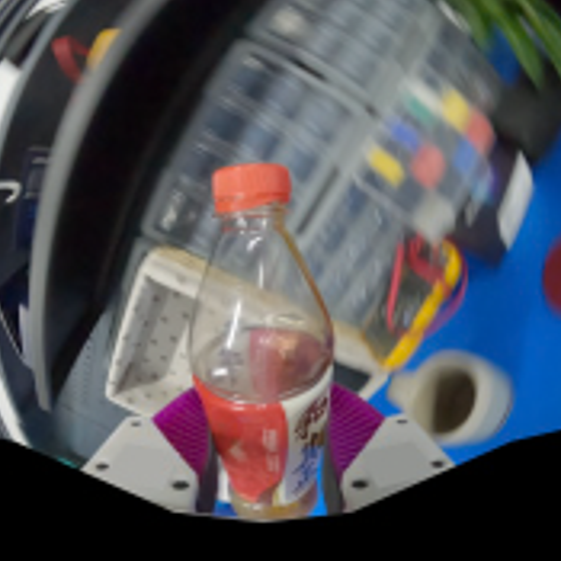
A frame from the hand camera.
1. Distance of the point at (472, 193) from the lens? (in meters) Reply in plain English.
It's about 0.276 m away.
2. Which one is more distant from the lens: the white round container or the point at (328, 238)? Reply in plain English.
Probably the point at (328, 238).
